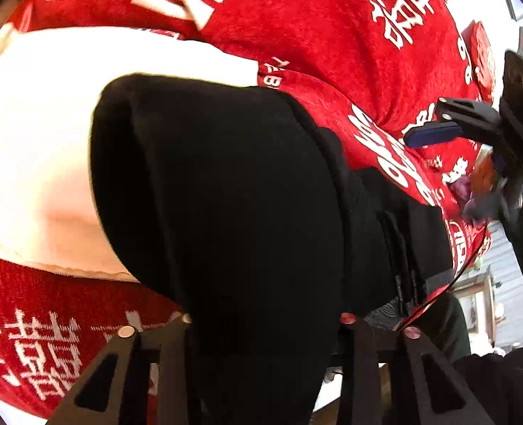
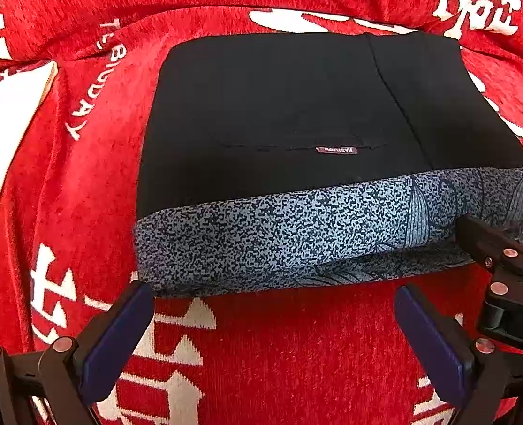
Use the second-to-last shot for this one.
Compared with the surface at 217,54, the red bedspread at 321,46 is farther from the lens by 4.1 inches.
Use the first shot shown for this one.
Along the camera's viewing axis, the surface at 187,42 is 9.1 inches out.
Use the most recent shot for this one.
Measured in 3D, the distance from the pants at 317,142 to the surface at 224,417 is 6.8 inches.
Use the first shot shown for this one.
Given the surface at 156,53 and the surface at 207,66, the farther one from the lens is the surface at 207,66.
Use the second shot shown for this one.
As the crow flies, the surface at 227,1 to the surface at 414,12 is 10.6 inches.
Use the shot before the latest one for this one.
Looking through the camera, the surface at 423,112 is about 21.3 inches away.
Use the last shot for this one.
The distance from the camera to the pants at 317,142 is 5.8 inches.
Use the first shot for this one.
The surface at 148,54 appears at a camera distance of 7.0 inches.
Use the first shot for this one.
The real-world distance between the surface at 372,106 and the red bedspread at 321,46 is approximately 9.6 inches.
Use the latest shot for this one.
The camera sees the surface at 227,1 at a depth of 11.5 inches.
